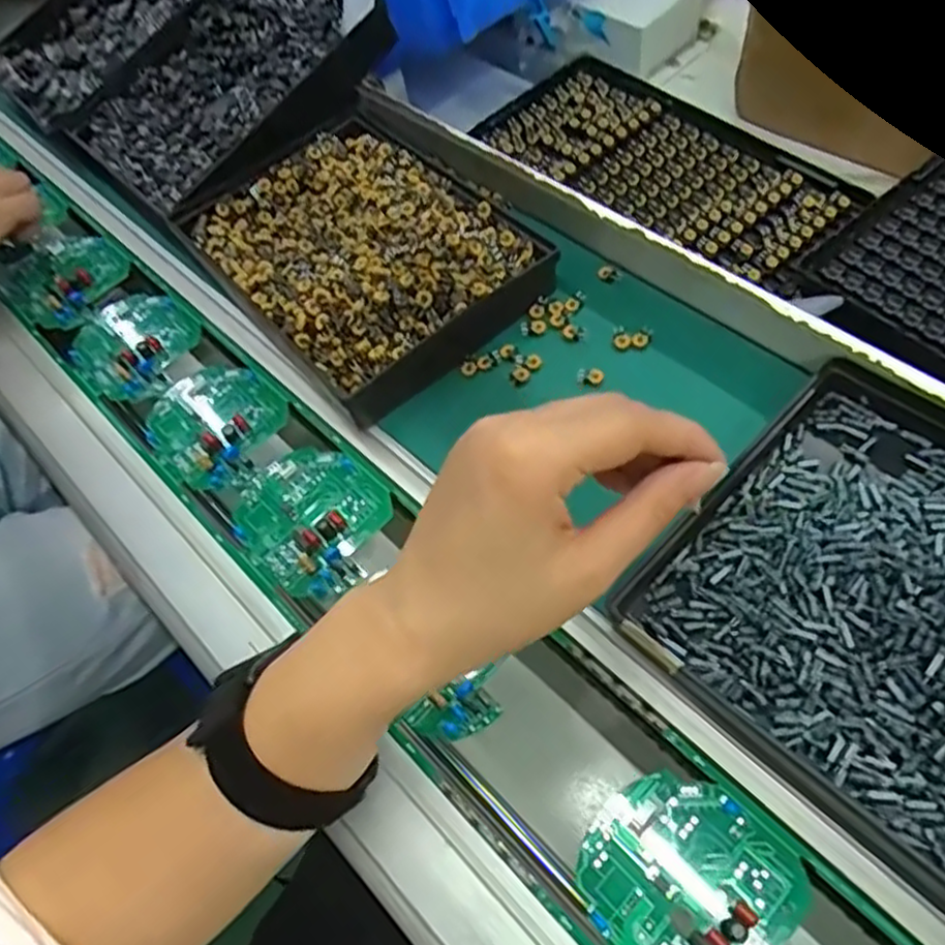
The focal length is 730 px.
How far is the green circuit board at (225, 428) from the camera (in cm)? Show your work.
Edges: (164, 466), (261, 376)
True size ≈ 8.7 cm
Apparent size = sqrt((261 - 164)^2 + (466 - 376)^2) = 132 px
Depth = focal length * true size / apparent size = 730 * 8.7 / 132 = 48.1 cm
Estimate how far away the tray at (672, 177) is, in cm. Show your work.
Edges: (521, 95), (820, 243)
True size ≈ 29.1 cm
Apparent size = sqrt((820 - 521)^2 + (243 - 95)^2) = 334 px
Depth = focal length * true size / apparent size = 730 * 29.1 / 334 = 63.6 cm
